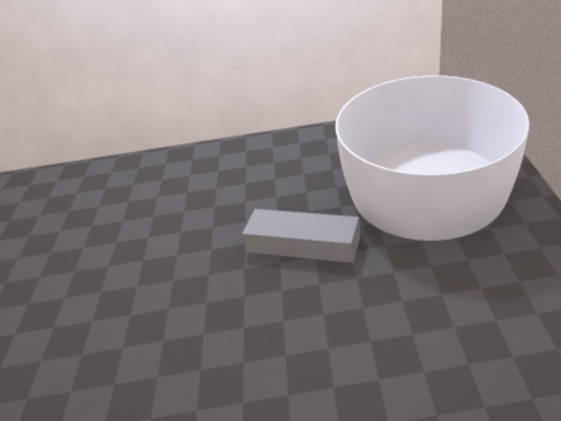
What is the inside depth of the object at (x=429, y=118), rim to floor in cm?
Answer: 9
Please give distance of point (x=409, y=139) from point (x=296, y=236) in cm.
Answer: 24
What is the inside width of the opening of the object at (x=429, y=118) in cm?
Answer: 20
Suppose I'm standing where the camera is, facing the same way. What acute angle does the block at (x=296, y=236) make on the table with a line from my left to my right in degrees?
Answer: 18
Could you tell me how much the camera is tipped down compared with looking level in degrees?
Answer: 39
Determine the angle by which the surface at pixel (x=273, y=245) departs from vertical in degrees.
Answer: 0
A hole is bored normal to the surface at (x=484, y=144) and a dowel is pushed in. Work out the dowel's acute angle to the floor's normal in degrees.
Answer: 79
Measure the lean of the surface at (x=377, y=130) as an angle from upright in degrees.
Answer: 8
